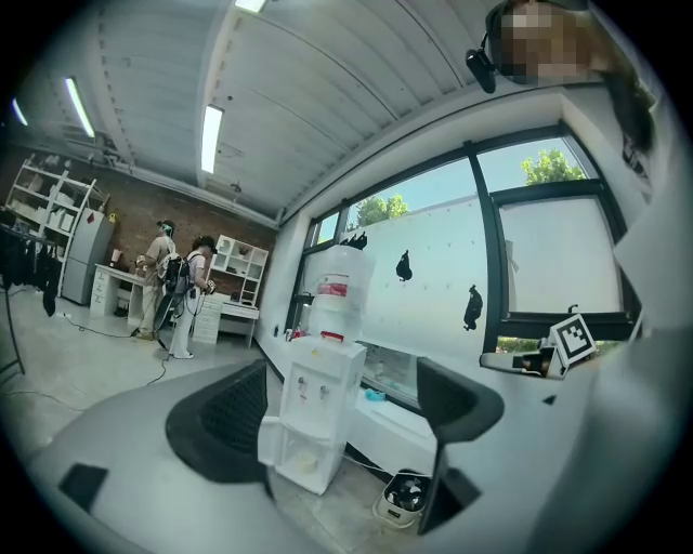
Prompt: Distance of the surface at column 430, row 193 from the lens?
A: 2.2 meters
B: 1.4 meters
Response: B

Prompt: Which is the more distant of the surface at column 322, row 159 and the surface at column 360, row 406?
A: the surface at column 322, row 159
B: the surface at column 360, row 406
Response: A

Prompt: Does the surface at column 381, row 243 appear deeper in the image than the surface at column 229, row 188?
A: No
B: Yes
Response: A

